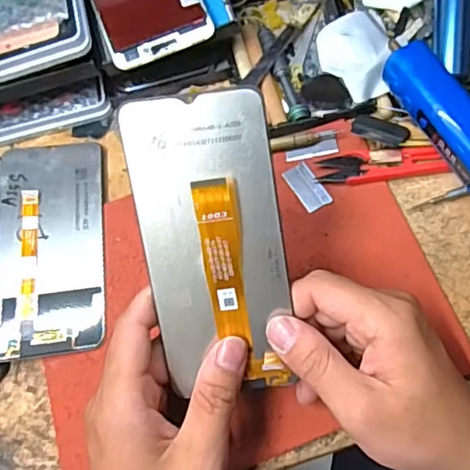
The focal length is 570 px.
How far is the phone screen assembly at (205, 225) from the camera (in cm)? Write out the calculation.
Edge pixels: (206, 91), (251, 382)
Actual span ~ 14.9 cm
Apparent span = sqrt((251 - 206)**2 + (382 - 91)**2) = 294 px
Distance = focal length * actual span / apparent span = 570 * 14.9 / 294 = 28.9 cm
